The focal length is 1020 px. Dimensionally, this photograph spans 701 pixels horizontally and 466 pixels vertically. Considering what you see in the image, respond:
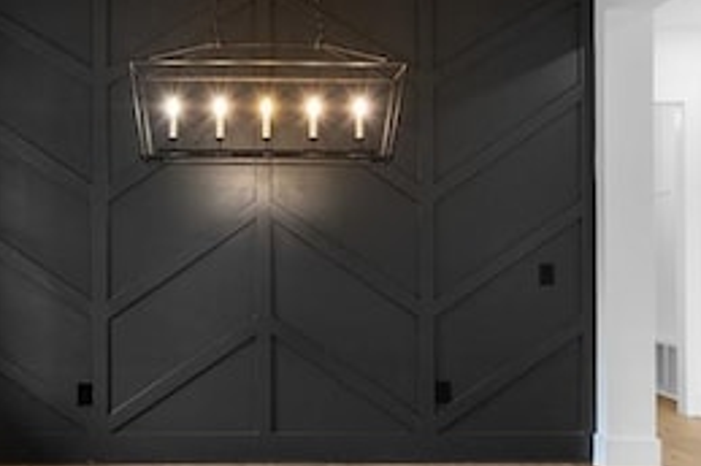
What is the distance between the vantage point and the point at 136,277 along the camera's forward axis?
19.3ft

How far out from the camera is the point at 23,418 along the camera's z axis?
19.2ft

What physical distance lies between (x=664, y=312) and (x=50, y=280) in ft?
15.9

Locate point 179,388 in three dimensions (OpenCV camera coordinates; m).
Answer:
(-1.01, 0.91, 5.93)

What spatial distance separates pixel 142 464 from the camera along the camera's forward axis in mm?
5873

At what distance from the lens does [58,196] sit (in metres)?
5.87

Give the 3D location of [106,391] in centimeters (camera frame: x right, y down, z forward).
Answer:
(-143, 93, 588)

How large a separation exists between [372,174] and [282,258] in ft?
2.38

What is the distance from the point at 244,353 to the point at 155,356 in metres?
0.52

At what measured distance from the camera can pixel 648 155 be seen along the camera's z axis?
6124 millimetres

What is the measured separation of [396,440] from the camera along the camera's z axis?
19.9 feet

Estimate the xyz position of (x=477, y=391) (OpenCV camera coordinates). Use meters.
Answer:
(0.73, 0.93, 6.13)

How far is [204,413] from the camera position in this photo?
19.5ft

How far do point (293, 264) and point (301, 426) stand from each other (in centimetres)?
96

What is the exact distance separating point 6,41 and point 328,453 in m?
3.07

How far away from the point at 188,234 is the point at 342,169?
0.99m

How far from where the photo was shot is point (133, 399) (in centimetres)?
589

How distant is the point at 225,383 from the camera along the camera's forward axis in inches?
235
